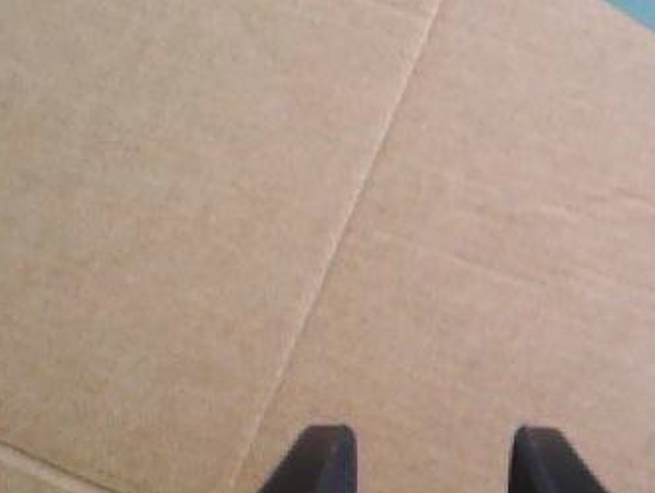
**I need to know: is the spot at (276, 478) nearer the camera than the spot at (646, 6) is? Answer yes or no.**
Yes

**Work out how far the spot at (646, 6) is from the spot at (534, 470). Roughly is fine.**
32 cm

**what depth is the spot at (534, 470) at
Roughly is fine.**
10 cm

**Could you check if the spot at (538, 480) is closer to the camera than 20 cm? Answer yes or no.**
Yes

**I want to know how far the spot at (276, 478) is from the spot at (538, 480). Roughly is fine.**
3 cm

